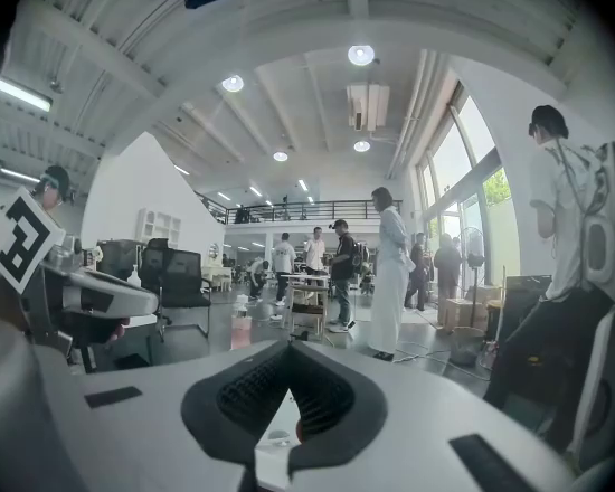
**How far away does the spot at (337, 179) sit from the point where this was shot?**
Approximately 19.0 feet.

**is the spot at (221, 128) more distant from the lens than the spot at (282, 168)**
No.

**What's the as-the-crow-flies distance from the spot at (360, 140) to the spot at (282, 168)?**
That's roughly 9.5 feet.

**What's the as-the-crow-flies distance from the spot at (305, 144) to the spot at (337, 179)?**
About 5.3 feet, straight-line.

